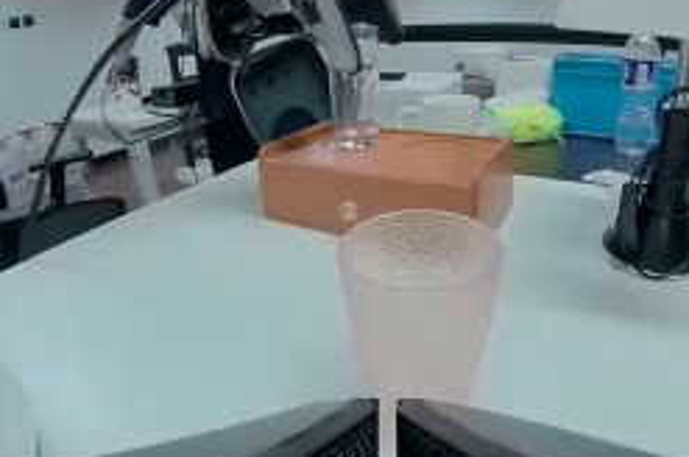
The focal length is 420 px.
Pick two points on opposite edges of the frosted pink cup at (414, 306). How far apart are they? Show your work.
Real span ~ 6.4 cm
Edge pixels: (347, 306), (495, 306)
Span in the image = 495 - 347 = 148 px
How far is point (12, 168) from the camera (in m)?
2.710
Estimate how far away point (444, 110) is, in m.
0.595
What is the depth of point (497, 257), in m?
0.182
